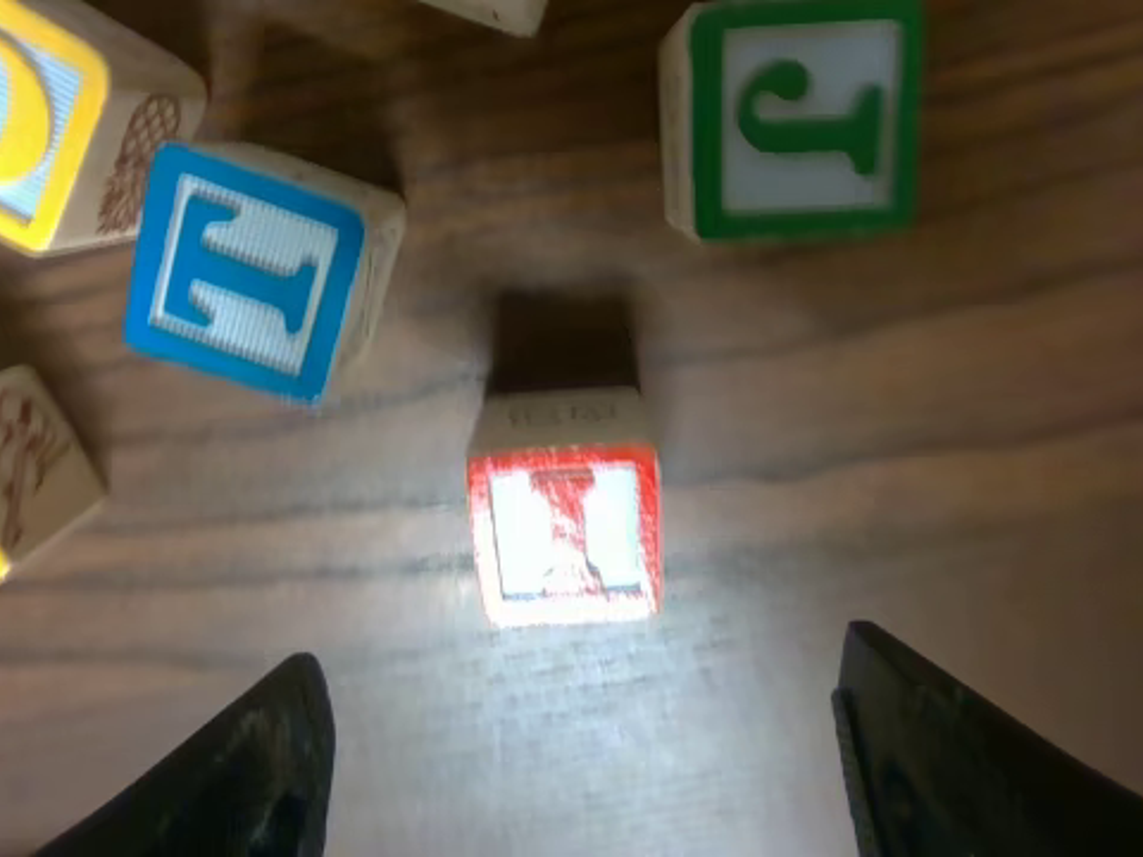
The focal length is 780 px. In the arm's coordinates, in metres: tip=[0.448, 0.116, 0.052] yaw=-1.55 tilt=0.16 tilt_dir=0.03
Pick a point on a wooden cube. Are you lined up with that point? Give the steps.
Wooden cube: at (560, 451)
Where the gripper would land: (562, 590)
Gap right in the picture ≈ 0.000 m
Gap up in the picture ≈ 0.023 m
Picture right, in the arm's axes = (cos(yaw), sin(yaw)) = (cos(-1.55), sin(-1.55)) = (0.021, -1.000)
Picture up, in the arm's axes = (-sin(yaw), cos(yaw)) = (1.000, 0.021)
Move = gap right × picture right + gap up × picture up = 0.000 × (0.021, -1.000) + 0.023 × (1.000, 0.021) = (0.023, 0.000) m
Target = tip + move = (0.448, 0.116) + (0.023, 0.000) = (0.471, 0.116) m
Length of the move = √(0.023² + 0.000²) = 0.023 m
Lined up (within 0.02 m)? 0.023 ≥ 0.02, so no
